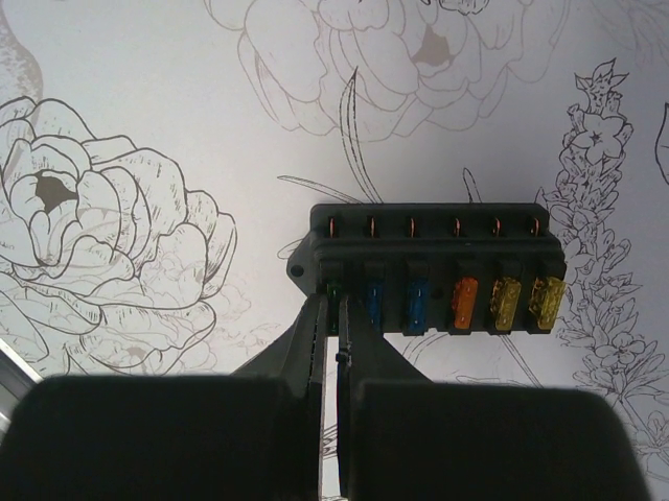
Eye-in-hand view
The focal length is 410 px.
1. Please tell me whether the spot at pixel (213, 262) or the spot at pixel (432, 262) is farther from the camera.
the spot at pixel (213, 262)
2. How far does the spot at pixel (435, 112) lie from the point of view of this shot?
I'd estimate 151 mm.
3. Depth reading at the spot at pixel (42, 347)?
The depth is 193 mm.
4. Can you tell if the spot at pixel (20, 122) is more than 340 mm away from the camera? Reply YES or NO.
NO.
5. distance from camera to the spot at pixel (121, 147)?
About 155 mm from the camera.
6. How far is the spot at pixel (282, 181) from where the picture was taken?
Estimated at 161 mm.
